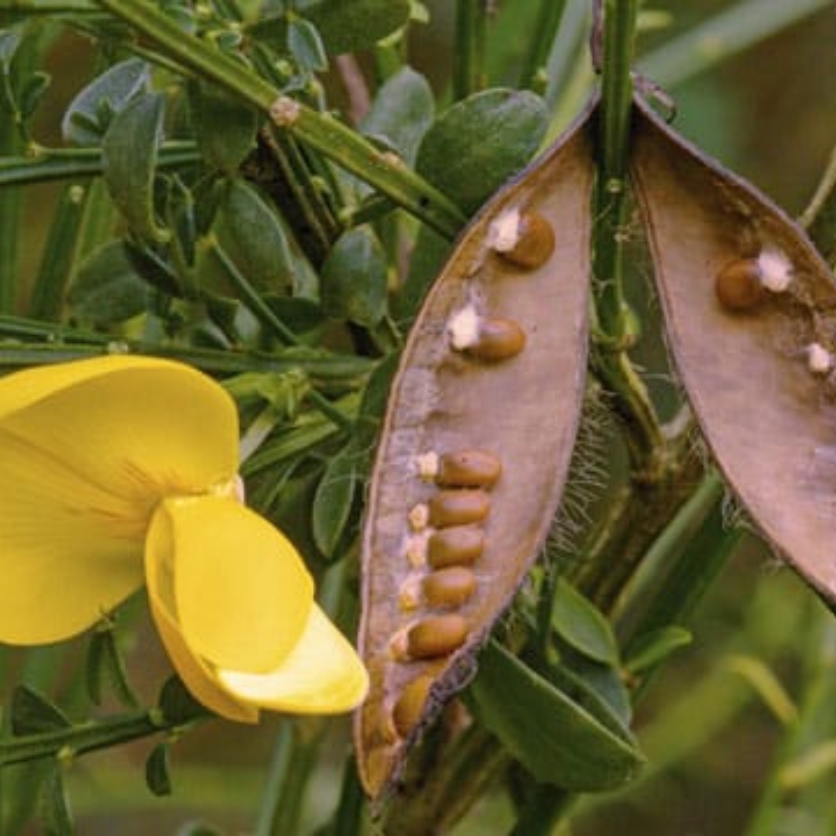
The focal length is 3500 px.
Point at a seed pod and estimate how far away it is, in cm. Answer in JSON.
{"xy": [472, 419], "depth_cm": 19.0}
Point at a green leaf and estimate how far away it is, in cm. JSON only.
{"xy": [549, 728], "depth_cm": 20.0}
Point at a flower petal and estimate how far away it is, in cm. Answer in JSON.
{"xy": [63, 486], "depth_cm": 18.8}
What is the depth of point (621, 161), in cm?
18.8
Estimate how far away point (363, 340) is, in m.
0.206
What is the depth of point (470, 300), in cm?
18.8
